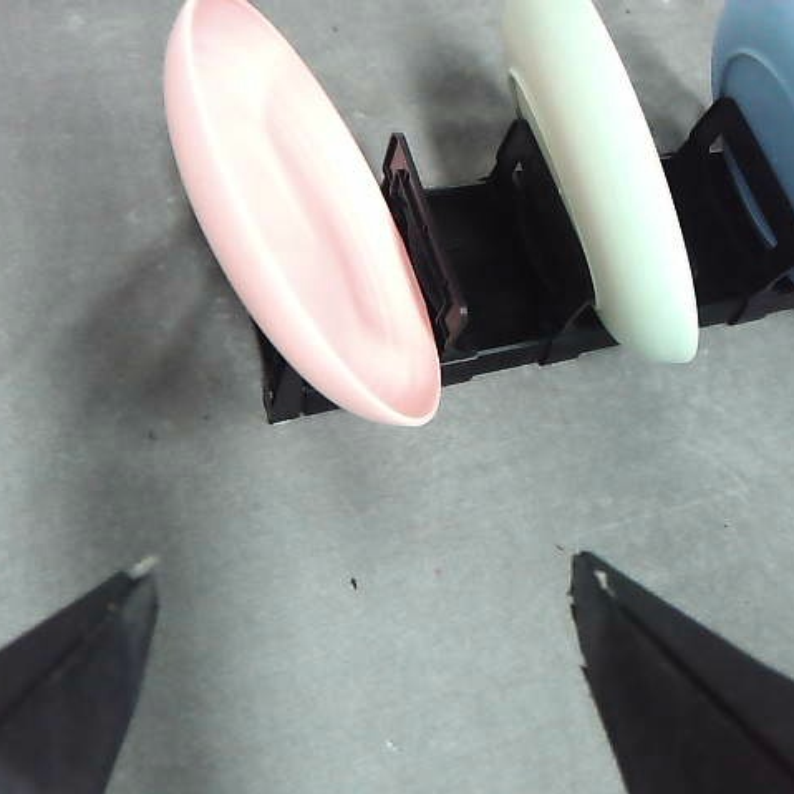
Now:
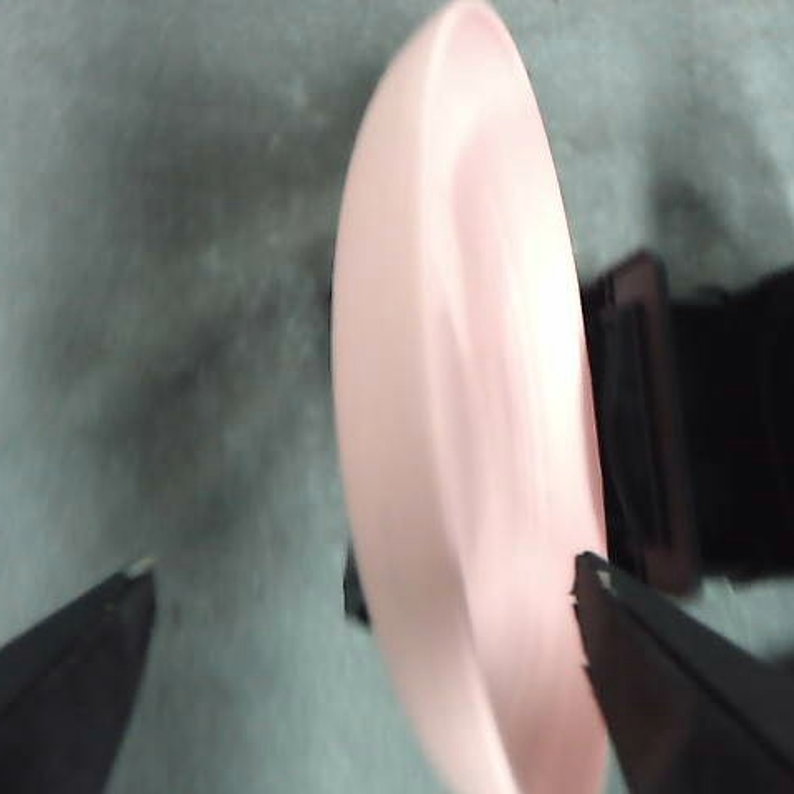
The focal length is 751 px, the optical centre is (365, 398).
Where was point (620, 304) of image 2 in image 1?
[394, 176]
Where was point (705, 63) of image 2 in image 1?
[446, 46]
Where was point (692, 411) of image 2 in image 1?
[482, 256]
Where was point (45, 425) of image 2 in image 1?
[34, 340]
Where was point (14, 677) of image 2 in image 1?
on the gripper
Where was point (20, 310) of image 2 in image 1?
[3, 273]
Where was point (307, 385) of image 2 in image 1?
[210, 288]
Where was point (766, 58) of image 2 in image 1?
[490, 35]
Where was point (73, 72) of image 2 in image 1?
[11, 125]
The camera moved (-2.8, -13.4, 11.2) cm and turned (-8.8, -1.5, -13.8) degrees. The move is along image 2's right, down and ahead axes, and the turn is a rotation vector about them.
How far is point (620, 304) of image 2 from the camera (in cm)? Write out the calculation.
Same point in image 1: (394, 176)
Lens distortion: small
With the camera's turn undone = (394, 176) rotated by (8.8, 1.5, 13.8) degrees = (486, 61)
Parallax in y = 61 - 304 = -243 px
Pixels from centre = 61 - 398 = -337 px
Depth = (focal length × move down - pixels from centre × move ahead) / parallax = (751 × (-13.4) - (-337) × 11.2) / (-243) = (-10063.4 - (-3774.4)) / (-243) = -6289 / (-243) = 25.9 cm
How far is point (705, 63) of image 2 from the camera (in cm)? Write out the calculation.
Same point in image 1: (446, 46)
Lens distortion: small
With the camera's turn undone = (446, 46) rotated by (8.8, 1.5, 13.8) degrees = (578, -72)
Parallax in y = -72 - 63 = -135 px
Pixels from centre = -72 - 398 = -470 px
Depth = (focal length × move down - pixels from centre × move ahead) / parallax = (751 × (-13.4) - (-470) × 11.2) / (-135) = (-10063.4 - (-5264)) / (-135) = -4799.4 / (-135) = 35.6 cm
